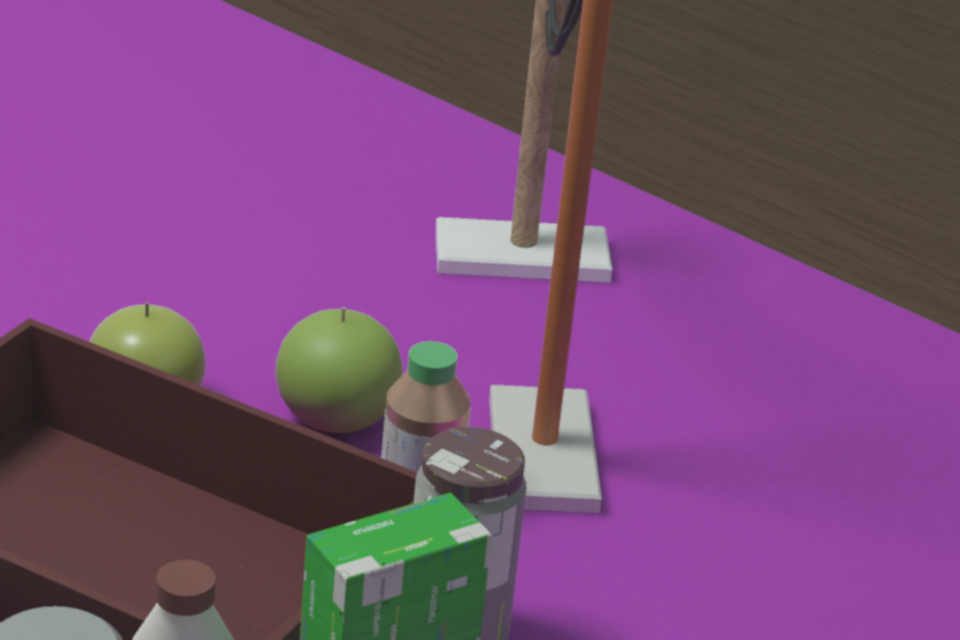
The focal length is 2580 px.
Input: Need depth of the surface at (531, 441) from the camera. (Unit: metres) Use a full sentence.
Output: The depth of the surface at (531, 441) is 1.7 metres.
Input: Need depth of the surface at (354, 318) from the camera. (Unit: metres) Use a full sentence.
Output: The depth of the surface at (354, 318) is 1.7 metres.
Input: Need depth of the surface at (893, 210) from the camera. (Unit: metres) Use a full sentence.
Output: The depth of the surface at (893, 210) is 3.9 metres.
